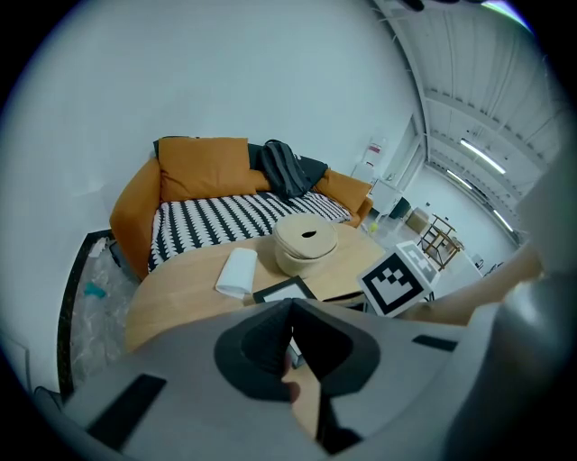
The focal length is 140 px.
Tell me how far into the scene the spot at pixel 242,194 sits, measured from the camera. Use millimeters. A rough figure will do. 758 millimeters
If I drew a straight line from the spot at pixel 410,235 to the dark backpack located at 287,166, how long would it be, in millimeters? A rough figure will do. 4159 millimeters
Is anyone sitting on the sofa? No, nobody is sitting on the sofa.
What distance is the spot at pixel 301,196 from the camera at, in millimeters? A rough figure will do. 1028 millimeters
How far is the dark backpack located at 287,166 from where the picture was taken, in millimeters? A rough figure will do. 934 millimeters
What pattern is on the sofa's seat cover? Zigzag
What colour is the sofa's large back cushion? Orange-brown
